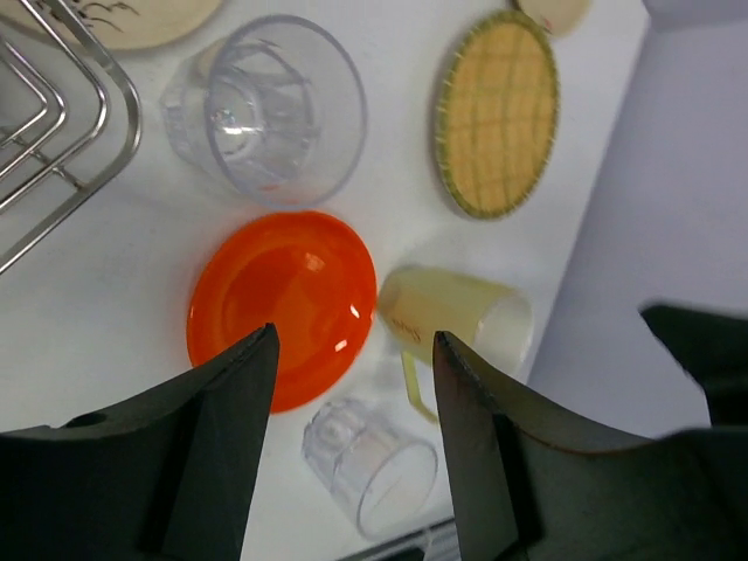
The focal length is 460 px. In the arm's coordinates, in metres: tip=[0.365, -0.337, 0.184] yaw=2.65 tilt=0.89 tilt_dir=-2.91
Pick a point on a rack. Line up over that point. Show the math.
Rack: pixel (25, 140)
Spot straight below the gripper: (167, 239)
Error right in the picture ≈ -0.058 m
Error up in the picture ≈ 0.057 m
Picture right, in the arm's axes = (cos(yaw), sin(yaw)) = (cos(2.65), sin(2.65)) = (-0.882, 0.472)
Picture up, in the arm's axes = (-sin(yaw), cos(yaw)) = (-0.472, -0.882)
Move = error right × picture right + error up × picture up = -0.058 × (-0.882, 0.472) + 0.057 × (-0.472, -0.882) = (0.024, -0.078) m
Goal = tip + move = (0.365, -0.337) + (0.024, -0.078) = (0.389, -0.415) m
Distance to move = √(0.024² + (-0.078)²) = 0.082 m
Already lined up (within 0.02 m)? 0.082 ≥ 0.02, so no
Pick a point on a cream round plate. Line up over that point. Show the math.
Cream round plate: pixel (125, 23)
Spot straight below the gripper: (167, 239)
Error right in the picture ≈ -0.009 m
Error up in the picture ≈ 0.110 m
Picture right, in the arm's axes = (cos(yaw), sin(yaw)) = (cos(2.65), sin(2.65)) = (-0.882, 0.472)
Picture up, in the arm's axes = (-sin(yaw), cos(yaw)) = (-0.472, -0.882)
Move = error right × picture right + error up × picture up = -0.009 × (-0.882, 0.472) + 0.110 × (-0.472, -0.882) = (-0.044, -0.101) m
Goal = tip + move = (0.365, -0.337) + (-0.044, -0.101) = (0.321, -0.438) m
Distance to move = √((-0.044)² + (-0.101)²) = 0.110 m
Already lined up (within 0.02 m)? 0.110 ≥ 0.02, so no
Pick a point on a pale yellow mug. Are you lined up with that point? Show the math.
Pale yellow mug: pixel (424, 300)
Spot straight below the gripper: (167, 239)
Error right in the picture ≈ 0.163 m
Error up in the picture ≈ -0.063 m
Picture right, in the arm's axes = (cos(yaw), sin(yaw)) = (cos(2.65), sin(2.65)) = (-0.882, 0.472)
Picture up, in the arm's axes = (-sin(yaw), cos(yaw)) = (-0.472, -0.882)
Move = error right × picture right + error up × picture up = 0.163 × (-0.882, 0.472) + (-0.063) × (-0.472, -0.882) = (-0.114, 0.133) m
Goal = tip + move = (0.365, -0.337) + (-0.114, 0.133) = (0.251, -0.204) m
Distance to move = √((-0.114)² + 0.133²) = 0.175 m
Lined up (within 0.02 m)? 0.175 ≥ 0.02, so no
